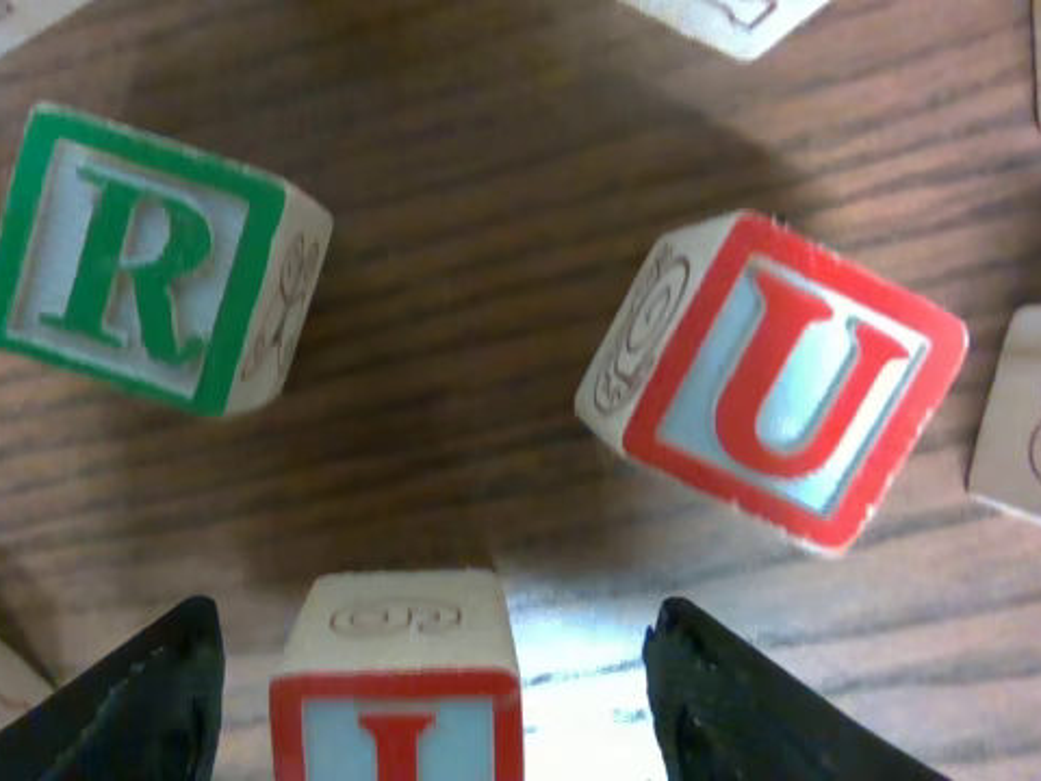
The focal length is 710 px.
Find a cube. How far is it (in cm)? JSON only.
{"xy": [395, 684], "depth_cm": 7.8}
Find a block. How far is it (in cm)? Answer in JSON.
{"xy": [777, 365], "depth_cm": 7.7}
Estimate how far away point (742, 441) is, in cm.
7.8
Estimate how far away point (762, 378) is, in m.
0.077
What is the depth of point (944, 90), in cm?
10.1
